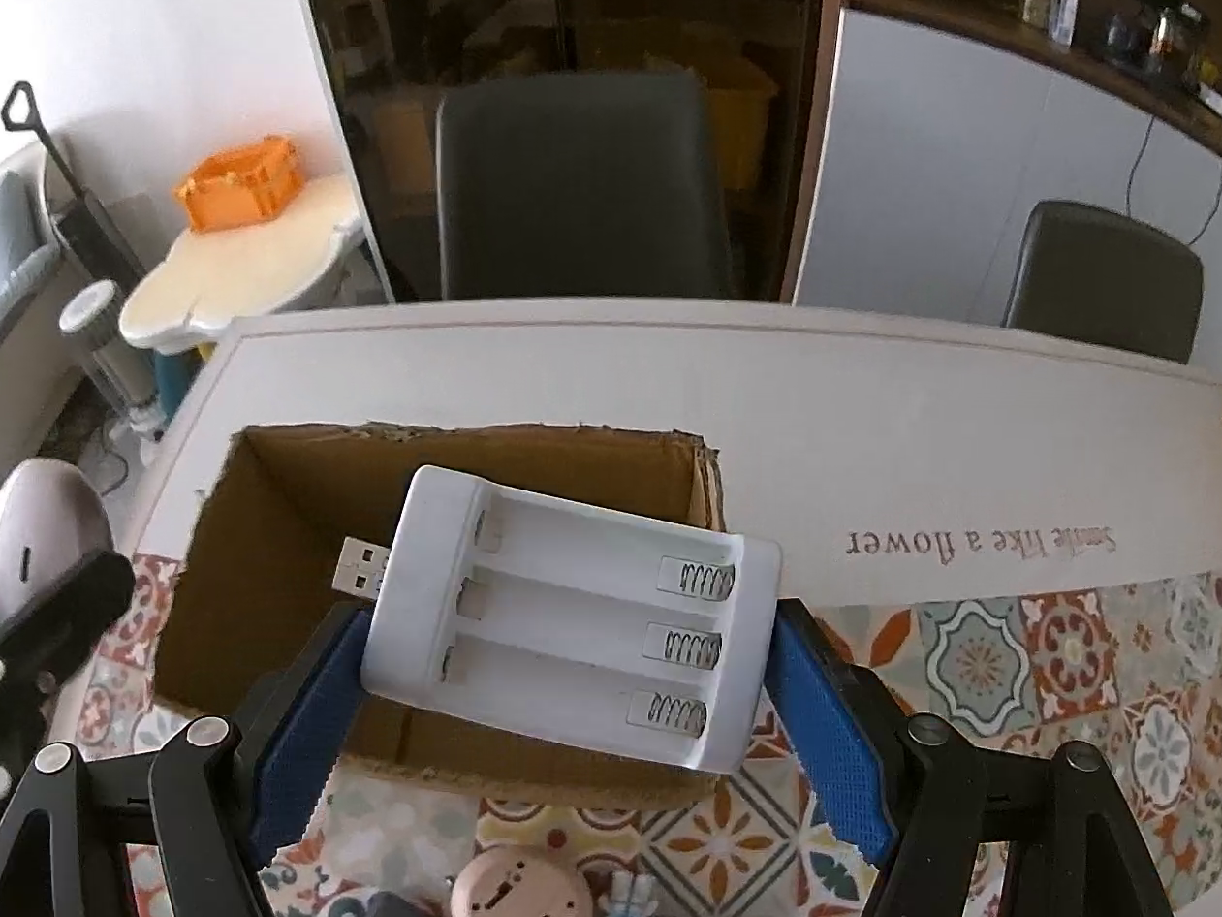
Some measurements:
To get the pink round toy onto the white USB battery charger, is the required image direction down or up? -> Up.
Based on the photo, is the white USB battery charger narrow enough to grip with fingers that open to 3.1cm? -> No.
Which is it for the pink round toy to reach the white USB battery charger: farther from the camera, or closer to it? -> Closer.
